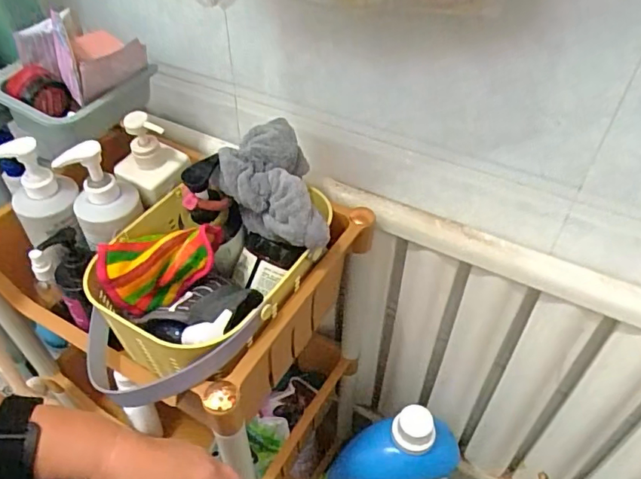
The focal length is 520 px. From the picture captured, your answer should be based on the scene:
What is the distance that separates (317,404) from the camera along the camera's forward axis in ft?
2.623

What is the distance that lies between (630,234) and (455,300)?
0.744ft

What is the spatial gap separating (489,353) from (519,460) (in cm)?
24.9

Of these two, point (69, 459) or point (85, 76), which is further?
point (85, 76)

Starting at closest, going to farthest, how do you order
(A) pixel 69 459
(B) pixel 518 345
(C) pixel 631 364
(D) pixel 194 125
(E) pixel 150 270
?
(A) pixel 69 459 → (E) pixel 150 270 → (C) pixel 631 364 → (B) pixel 518 345 → (D) pixel 194 125

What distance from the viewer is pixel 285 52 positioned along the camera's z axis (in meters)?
0.654

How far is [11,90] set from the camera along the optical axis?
607mm

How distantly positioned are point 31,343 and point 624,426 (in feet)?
2.743

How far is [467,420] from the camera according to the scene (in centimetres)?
89.4

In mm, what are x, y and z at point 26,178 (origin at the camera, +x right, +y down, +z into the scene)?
(-340, -71, 588)

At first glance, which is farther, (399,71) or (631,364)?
(631,364)

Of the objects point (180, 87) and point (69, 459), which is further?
point (180, 87)

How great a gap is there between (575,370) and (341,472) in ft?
1.199

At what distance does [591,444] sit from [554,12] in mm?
608

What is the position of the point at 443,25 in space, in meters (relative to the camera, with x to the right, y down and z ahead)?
(0.109, -0.190, 0.476)

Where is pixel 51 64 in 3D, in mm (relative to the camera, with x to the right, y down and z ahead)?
(-330, -215, 630)

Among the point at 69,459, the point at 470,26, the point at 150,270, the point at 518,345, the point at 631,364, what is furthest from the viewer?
the point at 518,345

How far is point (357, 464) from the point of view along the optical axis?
78.2cm

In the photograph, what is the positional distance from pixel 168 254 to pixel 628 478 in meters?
0.714

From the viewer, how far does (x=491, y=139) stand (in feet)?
1.923

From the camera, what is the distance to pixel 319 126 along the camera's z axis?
0.702 metres

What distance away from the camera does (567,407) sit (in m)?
0.752

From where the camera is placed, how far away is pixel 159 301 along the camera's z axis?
56.5 centimetres
